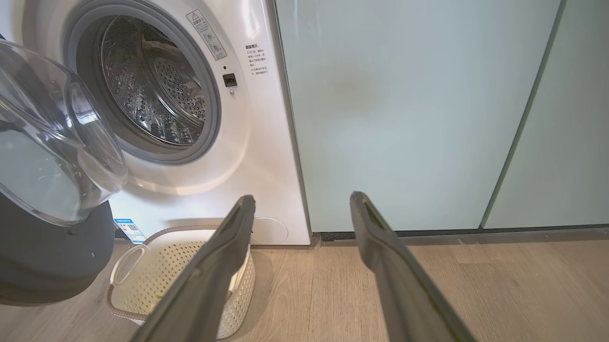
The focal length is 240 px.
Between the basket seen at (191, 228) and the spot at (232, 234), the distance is 60.8 centimetres.
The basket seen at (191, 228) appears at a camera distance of 61.8 centimetres.
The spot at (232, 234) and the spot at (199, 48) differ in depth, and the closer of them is the spot at (232, 234).
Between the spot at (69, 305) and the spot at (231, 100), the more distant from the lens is the spot at (69, 305).
